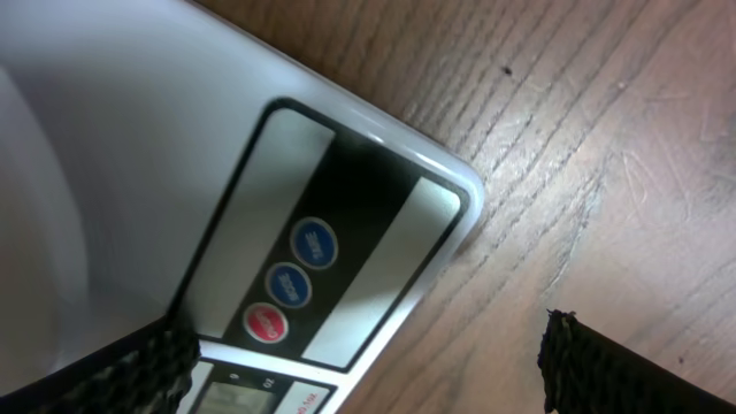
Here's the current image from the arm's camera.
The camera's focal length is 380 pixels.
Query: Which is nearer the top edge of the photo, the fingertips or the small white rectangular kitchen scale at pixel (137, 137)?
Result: The small white rectangular kitchen scale at pixel (137, 137)
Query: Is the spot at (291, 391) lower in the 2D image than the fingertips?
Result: Yes
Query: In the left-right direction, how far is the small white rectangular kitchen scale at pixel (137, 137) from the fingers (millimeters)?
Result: Left: 45mm
